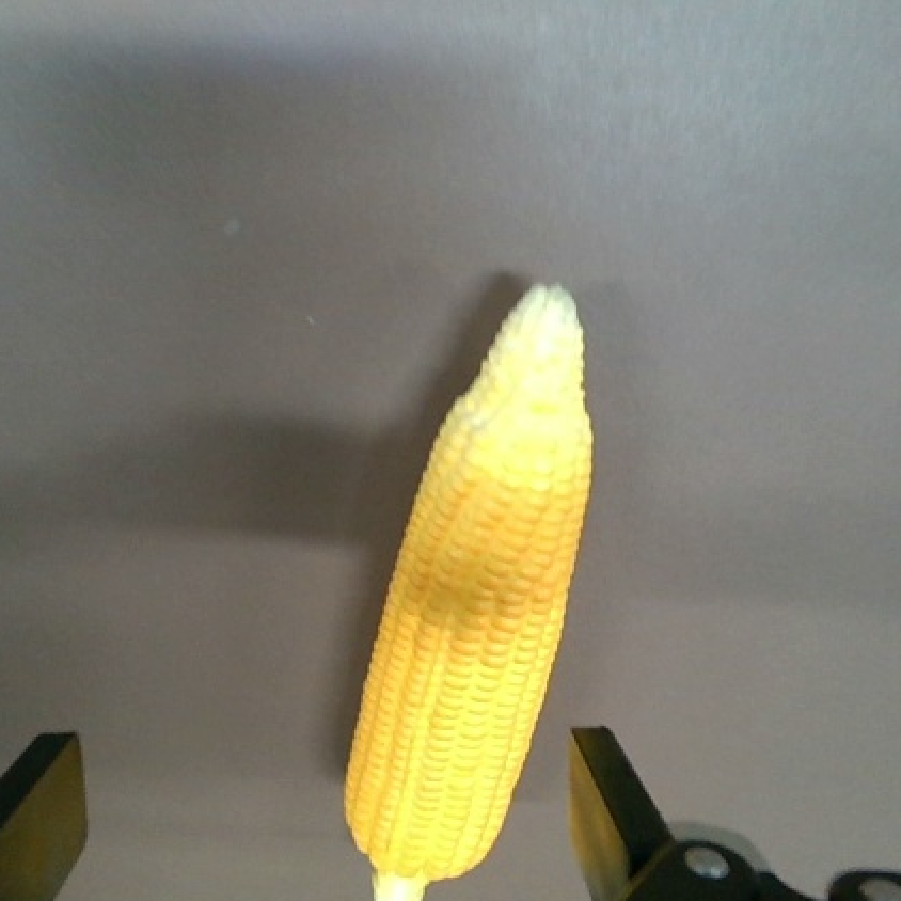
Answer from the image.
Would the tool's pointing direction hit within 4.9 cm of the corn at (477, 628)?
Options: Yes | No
Yes
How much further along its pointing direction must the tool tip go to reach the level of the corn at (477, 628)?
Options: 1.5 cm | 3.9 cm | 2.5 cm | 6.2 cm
3.9 cm
